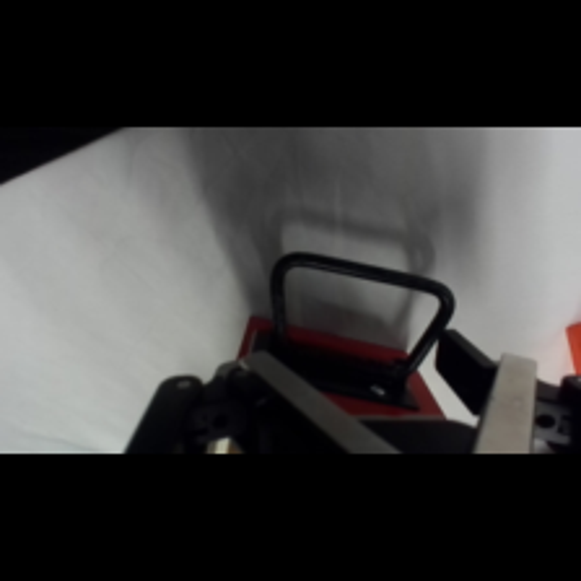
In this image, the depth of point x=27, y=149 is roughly 7.0 inches.
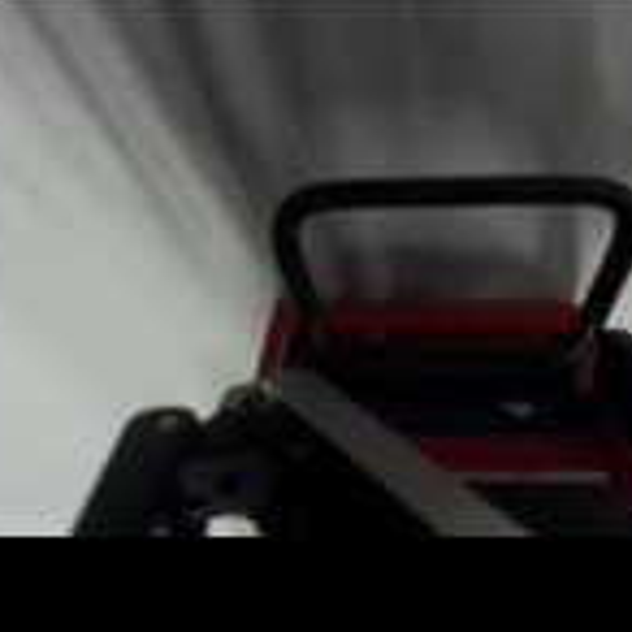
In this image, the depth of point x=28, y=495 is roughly 11.5 inches.
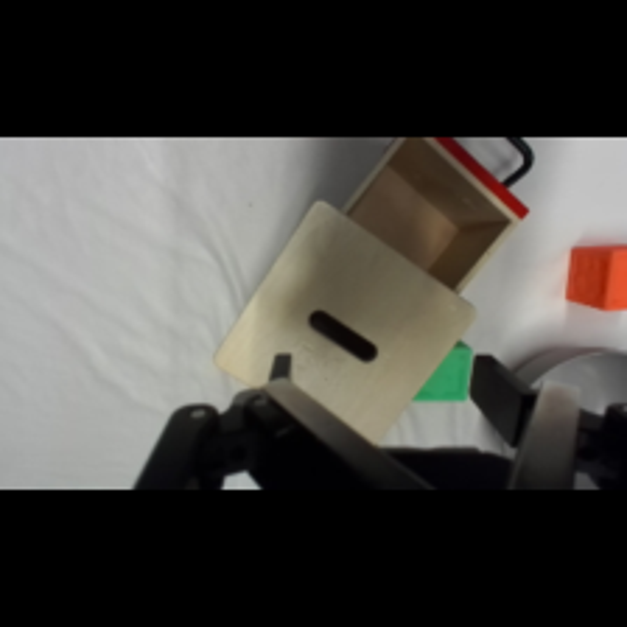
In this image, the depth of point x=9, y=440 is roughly 15.9 inches.
